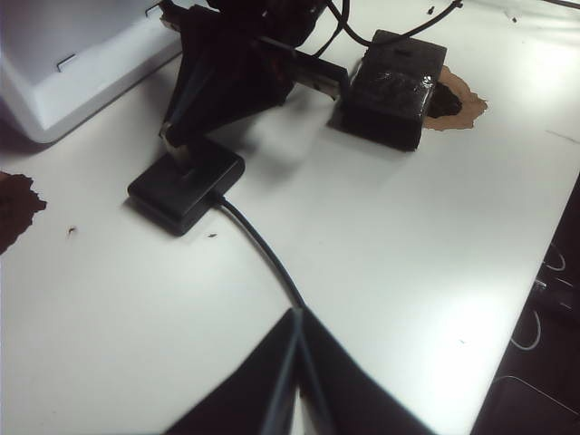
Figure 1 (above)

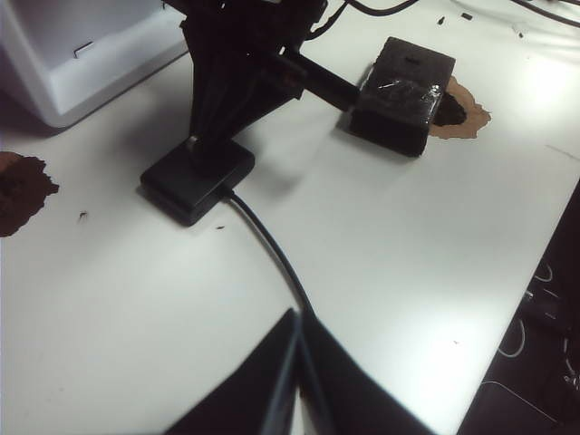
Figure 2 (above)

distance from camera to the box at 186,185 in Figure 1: 30.0 centimeters
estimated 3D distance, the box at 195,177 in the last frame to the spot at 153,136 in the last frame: 7.5 centimeters
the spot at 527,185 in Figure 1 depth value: 33.0 centimeters
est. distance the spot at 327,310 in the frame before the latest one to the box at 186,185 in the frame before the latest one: 13.5 centimeters
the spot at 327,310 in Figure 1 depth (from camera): 27.4 centimeters
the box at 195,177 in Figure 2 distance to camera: 30.9 centimeters
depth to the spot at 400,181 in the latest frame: 34.5 centimeters
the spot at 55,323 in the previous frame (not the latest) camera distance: 26.9 centimeters
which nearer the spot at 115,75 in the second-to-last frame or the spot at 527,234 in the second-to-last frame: the spot at 527,234 in the second-to-last frame
